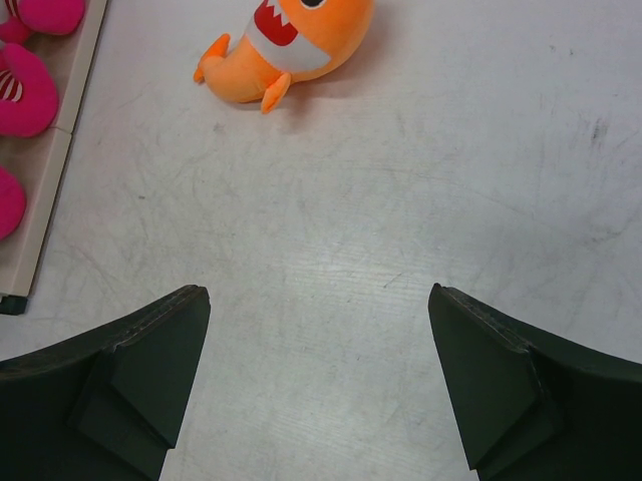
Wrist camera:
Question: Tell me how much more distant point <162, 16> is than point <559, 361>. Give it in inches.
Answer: 18.7 inches.

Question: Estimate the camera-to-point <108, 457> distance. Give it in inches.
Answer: 3.2 inches.

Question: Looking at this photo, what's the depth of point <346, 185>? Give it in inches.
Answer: 15.6 inches.

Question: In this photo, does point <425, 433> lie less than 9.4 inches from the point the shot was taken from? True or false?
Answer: False.

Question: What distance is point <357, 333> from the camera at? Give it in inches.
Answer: 14.3 inches.

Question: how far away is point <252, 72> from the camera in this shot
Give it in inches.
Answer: 15.9 inches.

